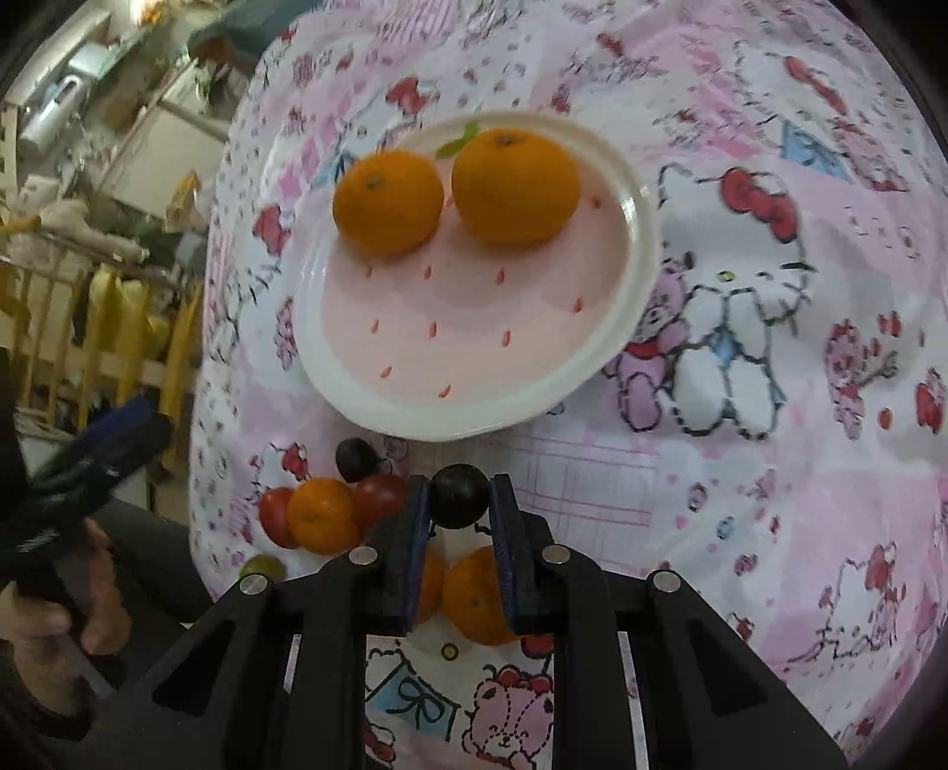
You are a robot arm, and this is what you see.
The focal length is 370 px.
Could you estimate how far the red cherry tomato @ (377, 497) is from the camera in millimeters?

~165 mm

